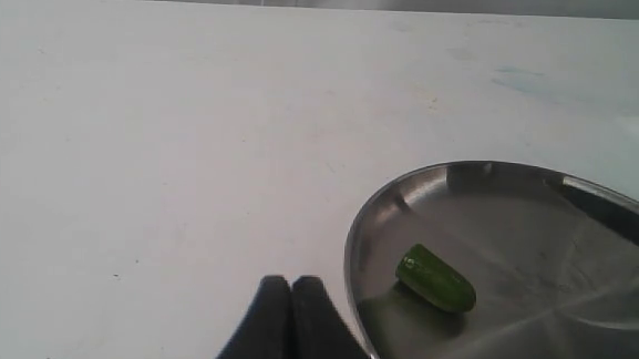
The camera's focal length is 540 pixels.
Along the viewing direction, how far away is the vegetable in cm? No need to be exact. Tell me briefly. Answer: The vegetable sits 31 cm from the camera.
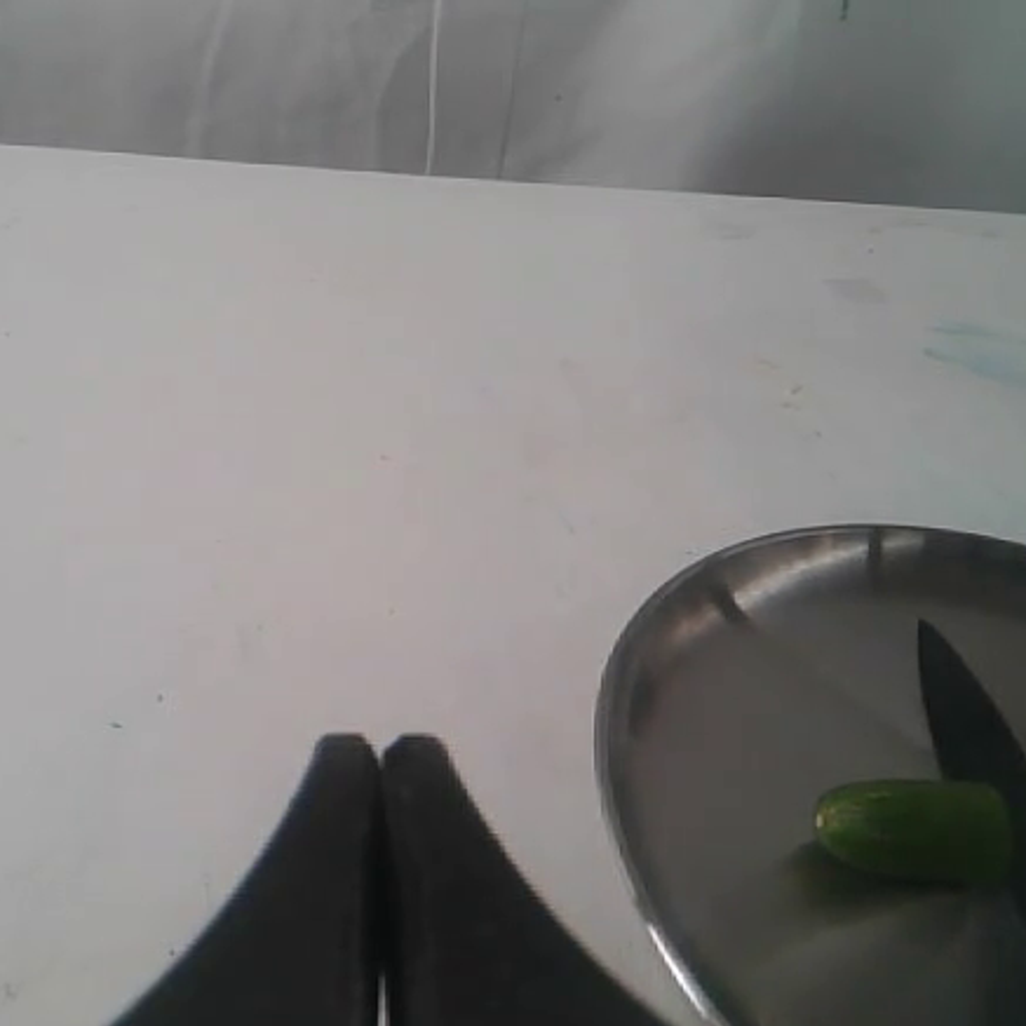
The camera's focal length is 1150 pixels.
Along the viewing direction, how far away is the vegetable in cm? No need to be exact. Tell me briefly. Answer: The vegetable sits 30 cm from the camera.
